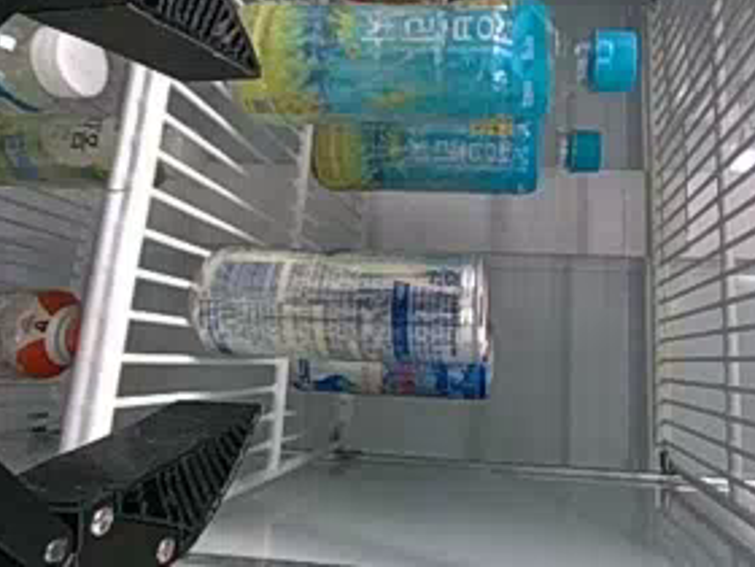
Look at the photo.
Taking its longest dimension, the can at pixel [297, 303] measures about 13.4 cm.
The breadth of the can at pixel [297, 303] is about 4.8 cm.
